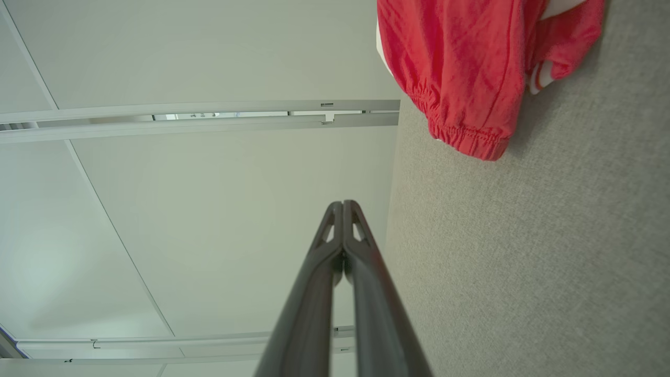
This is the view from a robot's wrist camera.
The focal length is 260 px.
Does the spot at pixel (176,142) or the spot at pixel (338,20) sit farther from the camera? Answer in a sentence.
The spot at pixel (176,142) lies farther out.

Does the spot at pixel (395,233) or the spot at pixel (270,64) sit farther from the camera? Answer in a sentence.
The spot at pixel (270,64) lies farther out.

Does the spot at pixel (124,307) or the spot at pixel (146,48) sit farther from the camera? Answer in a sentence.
The spot at pixel (124,307) lies farther out.

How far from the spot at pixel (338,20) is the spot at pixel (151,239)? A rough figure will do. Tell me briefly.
Looks like 37 in.

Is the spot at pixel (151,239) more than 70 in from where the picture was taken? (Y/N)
N

